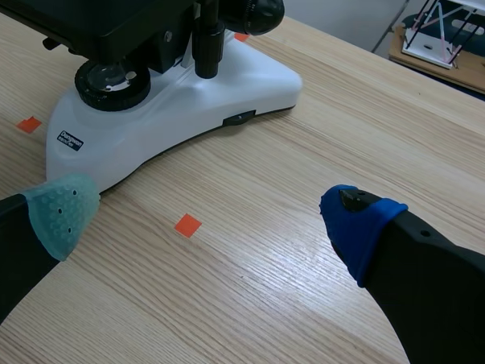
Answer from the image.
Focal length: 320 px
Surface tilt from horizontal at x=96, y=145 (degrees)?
21 deg
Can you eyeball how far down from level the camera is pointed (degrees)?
57 deg
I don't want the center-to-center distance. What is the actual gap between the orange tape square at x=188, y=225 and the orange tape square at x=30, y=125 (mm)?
195 mm
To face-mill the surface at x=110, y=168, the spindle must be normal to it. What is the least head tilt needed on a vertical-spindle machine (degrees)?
74 deg
